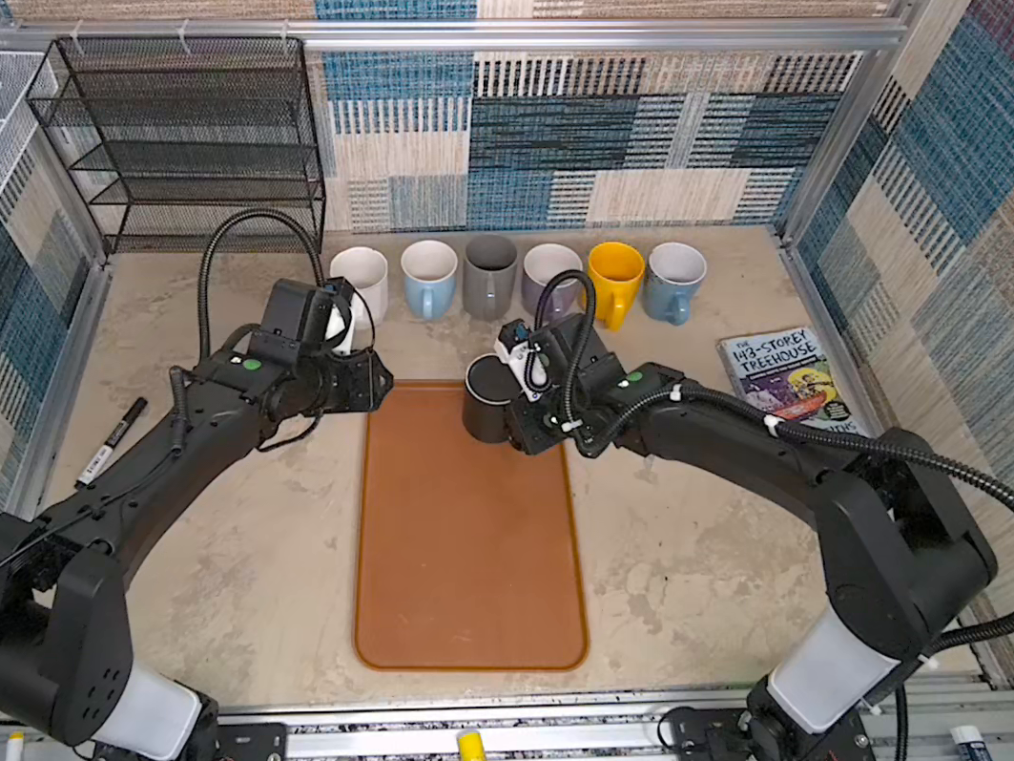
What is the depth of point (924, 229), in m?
0.95
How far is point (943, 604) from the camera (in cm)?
47.2
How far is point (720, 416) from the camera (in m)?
0.59
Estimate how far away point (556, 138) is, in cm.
113.5
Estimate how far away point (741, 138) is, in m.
1.14
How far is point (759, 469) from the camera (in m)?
0.55
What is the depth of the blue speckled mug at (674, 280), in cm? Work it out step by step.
Opposite edges: (664, 320), (683, 241)
Actual size ≈ 11.9 cm
Size in pixels = √((683 - 664)² + (320 - 241)²) = 81 px
Focal length ≈ 720 px
Depth = focal length · actual size / size in pixels = 720 · 11.9 / 81 = 105.8 cm
